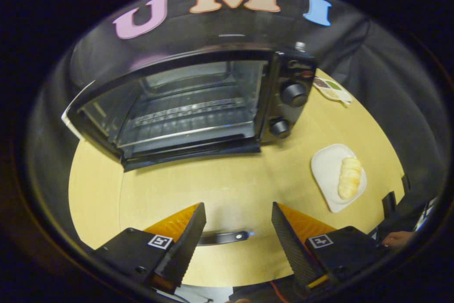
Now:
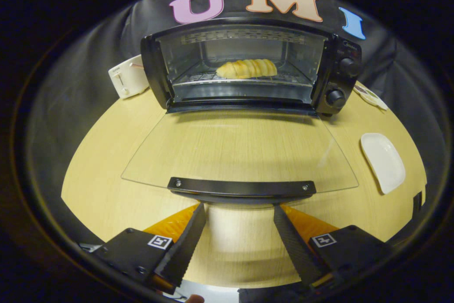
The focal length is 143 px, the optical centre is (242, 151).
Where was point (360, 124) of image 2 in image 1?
[316, 134]
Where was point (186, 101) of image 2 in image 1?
[135, 157]
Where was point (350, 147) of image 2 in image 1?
[299, 171]
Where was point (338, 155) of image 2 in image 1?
[285, 185]
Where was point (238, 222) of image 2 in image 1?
[208, 253]
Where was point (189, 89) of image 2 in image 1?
[133, 143]
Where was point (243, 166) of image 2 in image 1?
hidden
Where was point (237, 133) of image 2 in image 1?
[188, 181]
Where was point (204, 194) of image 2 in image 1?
hidden
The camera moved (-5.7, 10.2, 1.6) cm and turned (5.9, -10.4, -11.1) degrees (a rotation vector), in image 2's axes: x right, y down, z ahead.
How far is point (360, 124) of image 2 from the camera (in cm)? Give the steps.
In image 1: (316, 134)
Lens distortion: too large to triangulate
Depth by eye ≈ 25.0 cm
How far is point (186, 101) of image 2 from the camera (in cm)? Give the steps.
In image 1: (135, 157)
Lens distortion: too large to triangulate
Depth by eye ≈ 22.6 cm
